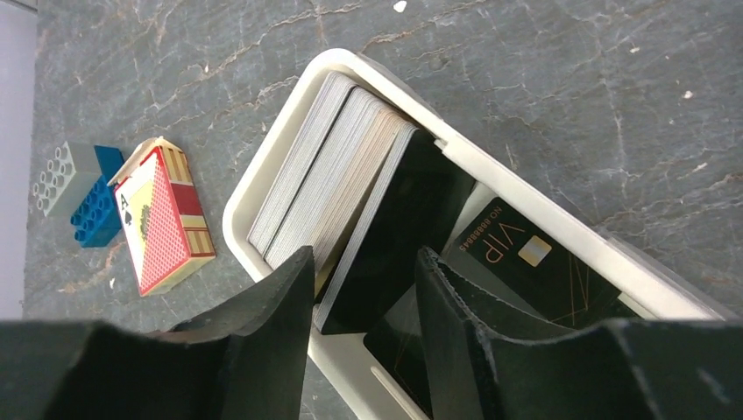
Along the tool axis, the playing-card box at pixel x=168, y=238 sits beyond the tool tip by 6.8 centimeters.
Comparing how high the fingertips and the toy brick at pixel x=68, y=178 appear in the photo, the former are lower.
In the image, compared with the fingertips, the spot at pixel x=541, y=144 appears higher.
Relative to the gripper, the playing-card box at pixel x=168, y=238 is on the left.
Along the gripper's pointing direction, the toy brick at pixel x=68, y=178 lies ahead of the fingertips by 12.6 centimeters.
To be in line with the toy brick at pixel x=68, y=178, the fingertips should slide 23.6 centimeters left.
